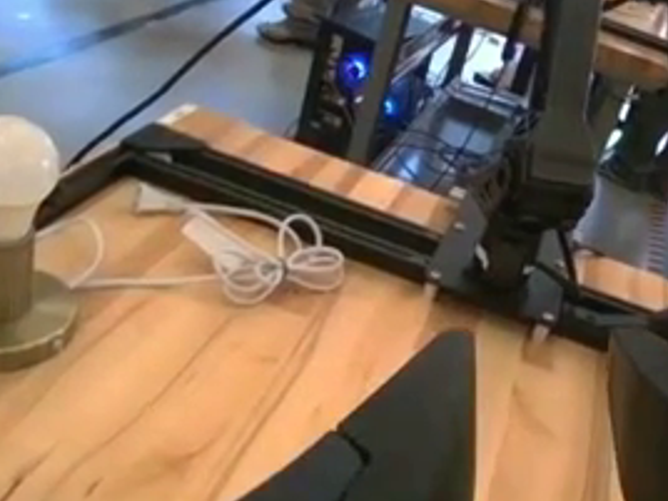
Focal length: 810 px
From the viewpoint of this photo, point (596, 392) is 0.663 meters away.
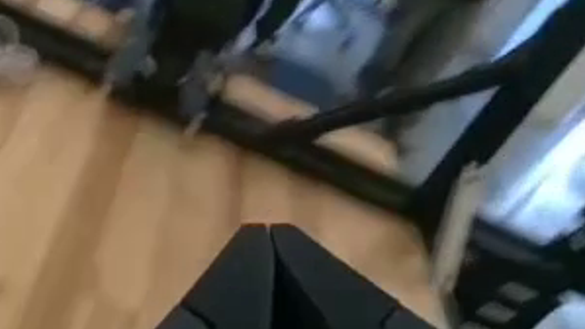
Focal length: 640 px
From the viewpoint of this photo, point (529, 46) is 0.696 meters away.
